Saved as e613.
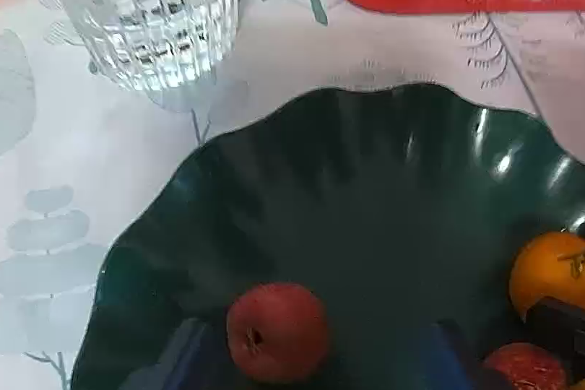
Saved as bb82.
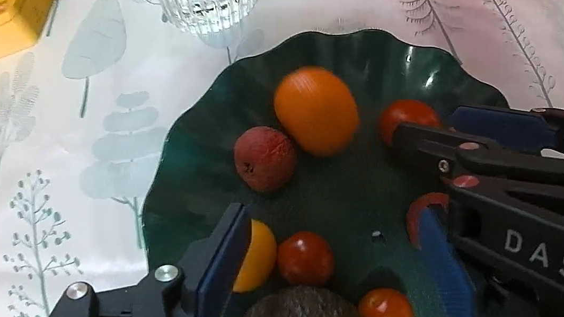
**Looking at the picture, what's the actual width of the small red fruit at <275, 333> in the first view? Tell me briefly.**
That'd be about 31 mm.

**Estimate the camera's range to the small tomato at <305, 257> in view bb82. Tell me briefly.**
It's roughly 143 mm from the lens.

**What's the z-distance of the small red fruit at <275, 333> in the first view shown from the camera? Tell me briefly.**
Roughly 124 mm.

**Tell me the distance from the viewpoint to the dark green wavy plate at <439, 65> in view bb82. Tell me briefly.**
202 mm, roughly.

